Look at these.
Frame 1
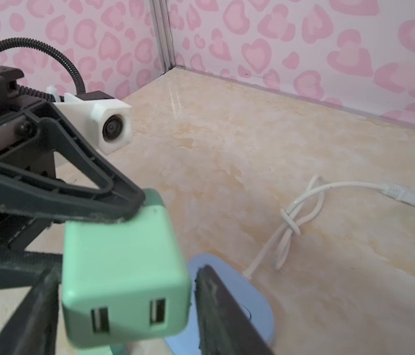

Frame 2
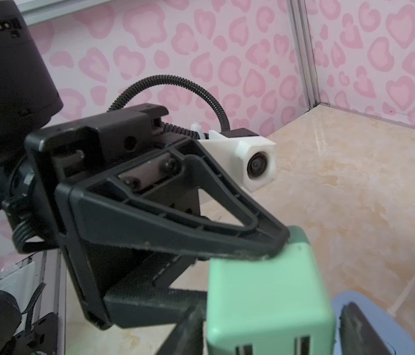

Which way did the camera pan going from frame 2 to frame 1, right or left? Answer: right
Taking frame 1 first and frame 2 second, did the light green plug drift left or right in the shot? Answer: right
